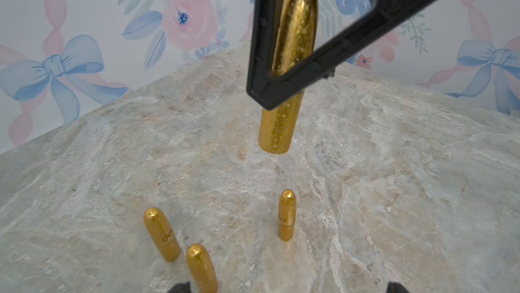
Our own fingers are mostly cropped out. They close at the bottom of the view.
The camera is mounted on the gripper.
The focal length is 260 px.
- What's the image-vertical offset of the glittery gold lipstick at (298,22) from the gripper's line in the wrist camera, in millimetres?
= 83 up
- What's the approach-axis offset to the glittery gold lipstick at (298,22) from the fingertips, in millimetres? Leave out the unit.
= 47
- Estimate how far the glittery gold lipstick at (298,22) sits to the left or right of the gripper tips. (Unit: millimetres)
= 3 to the right
